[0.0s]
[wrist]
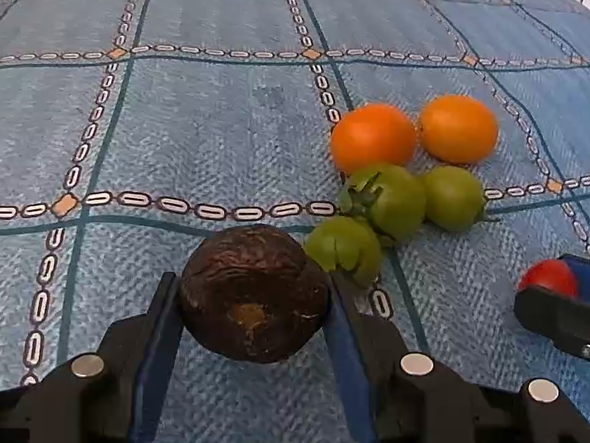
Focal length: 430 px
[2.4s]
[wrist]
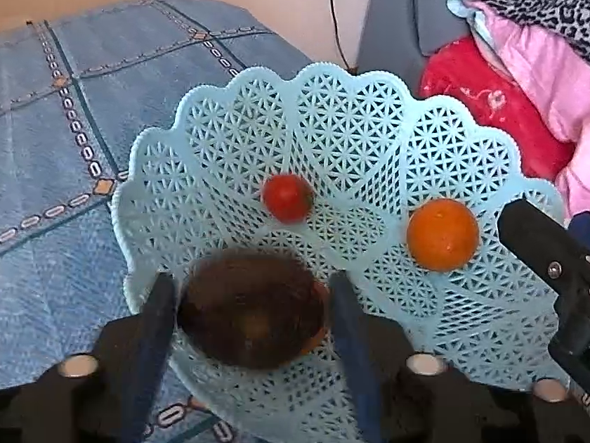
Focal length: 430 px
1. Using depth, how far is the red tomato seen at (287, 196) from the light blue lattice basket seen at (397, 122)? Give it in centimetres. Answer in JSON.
{"result_cm": 8.6}
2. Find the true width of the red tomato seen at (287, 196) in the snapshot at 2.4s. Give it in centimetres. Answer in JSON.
{"result_cm": 2.7}
